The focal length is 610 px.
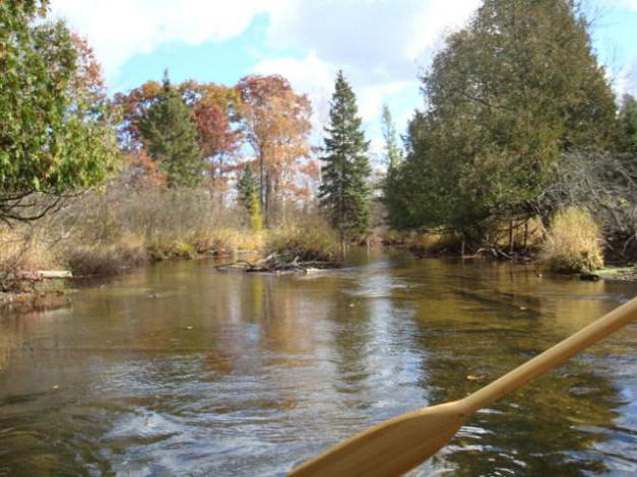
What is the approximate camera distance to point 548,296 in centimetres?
1195

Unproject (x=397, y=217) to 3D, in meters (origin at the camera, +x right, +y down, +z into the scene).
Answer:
(4.64, -1.22, 35.50)

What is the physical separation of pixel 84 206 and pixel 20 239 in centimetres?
426

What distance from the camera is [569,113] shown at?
74.3 feet

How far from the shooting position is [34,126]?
20.6ft

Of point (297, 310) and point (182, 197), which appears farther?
point (182, 197)

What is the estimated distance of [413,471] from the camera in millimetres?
4023

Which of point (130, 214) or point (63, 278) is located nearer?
point (63, 278)

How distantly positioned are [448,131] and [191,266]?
38.1 feet

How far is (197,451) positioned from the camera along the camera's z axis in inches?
175

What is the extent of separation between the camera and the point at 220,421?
5090mm

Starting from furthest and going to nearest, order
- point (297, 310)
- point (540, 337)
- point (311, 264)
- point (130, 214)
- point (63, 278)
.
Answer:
point (130, 214) → point (311, 264) → point (63, 278) → point (297, 310) → point (540, 337)

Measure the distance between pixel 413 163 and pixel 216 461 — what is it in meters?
27.5

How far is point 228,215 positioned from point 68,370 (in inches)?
1062

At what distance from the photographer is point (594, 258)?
16047mm

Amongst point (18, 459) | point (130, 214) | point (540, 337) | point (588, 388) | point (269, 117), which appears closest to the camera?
point (18, 459)

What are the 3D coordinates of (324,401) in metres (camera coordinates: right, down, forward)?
(0.06, 1.50, 5.59)

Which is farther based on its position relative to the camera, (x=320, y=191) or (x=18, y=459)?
(x=320, y=191)

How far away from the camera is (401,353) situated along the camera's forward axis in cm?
747

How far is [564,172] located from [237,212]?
67.7ft

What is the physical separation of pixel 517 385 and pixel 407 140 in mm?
33601

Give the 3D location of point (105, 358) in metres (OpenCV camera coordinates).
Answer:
(-2.63, 1.49, 7.48)

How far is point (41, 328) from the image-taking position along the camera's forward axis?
9664 mm
